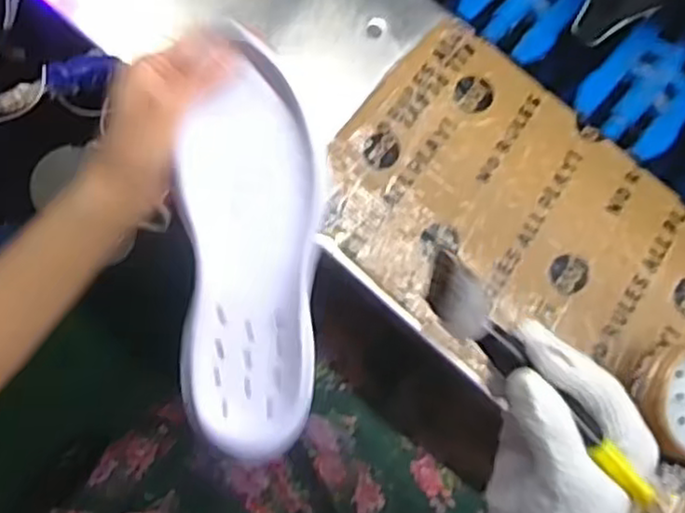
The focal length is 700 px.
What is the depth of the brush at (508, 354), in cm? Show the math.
Edge pixels: (434, 257), (646, 508)
True size across the view ≈ 17.5 cm
Apparent size = √((646 − 434)² + (508 − 257)²) = 329 px
Depth = focal length × true size / apparent size = 700 × 17.5 / 329 = 37.2 cm
